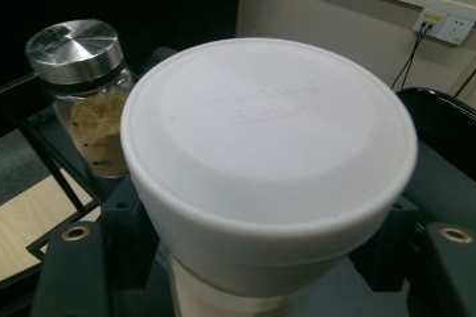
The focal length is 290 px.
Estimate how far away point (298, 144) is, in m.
0.060
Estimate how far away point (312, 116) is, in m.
0.065
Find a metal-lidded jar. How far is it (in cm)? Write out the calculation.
Pixel: (87, 93)
Opposite edges: (57, 115), (133, 77)
Size in the image = √((133 − 57)² + (115 − 77)²) = 85 px
Actual size ≈ 5.8 cm
Distance from the camera = focal length × actual size ÷ size in the image = 290 × 5.8 ÷ 85 = 19.8 cm
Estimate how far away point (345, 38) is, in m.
1.750
